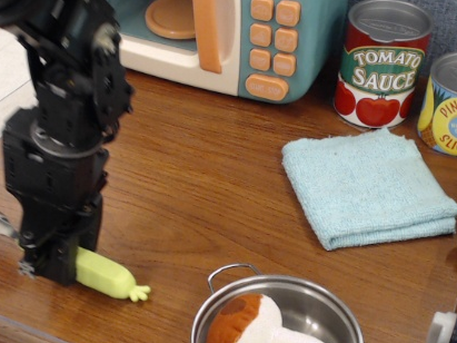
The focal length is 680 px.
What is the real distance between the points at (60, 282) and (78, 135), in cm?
11.3
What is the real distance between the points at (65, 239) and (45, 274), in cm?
4.9
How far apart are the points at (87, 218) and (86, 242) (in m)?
0.022
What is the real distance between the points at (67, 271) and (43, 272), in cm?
2.5
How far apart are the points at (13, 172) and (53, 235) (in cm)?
4.4
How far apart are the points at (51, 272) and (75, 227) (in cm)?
3.6
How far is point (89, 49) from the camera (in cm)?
32.8
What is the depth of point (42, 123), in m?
0.374
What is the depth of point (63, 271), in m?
0.428
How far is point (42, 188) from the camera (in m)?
0.402
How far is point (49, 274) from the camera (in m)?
0.446
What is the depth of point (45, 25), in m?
0.297
